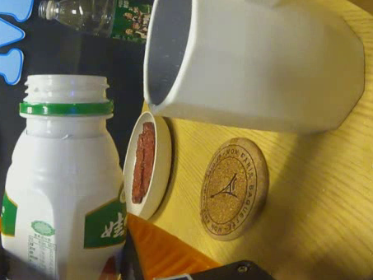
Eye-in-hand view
measured distance the surface at (263,262) to the surface at (77,58) - 73.0 centimeters
depth at the surface at (17,60) - 62.8 centimeters
the surface at (181,144) depth from viewpoint - 32.5 centimeters
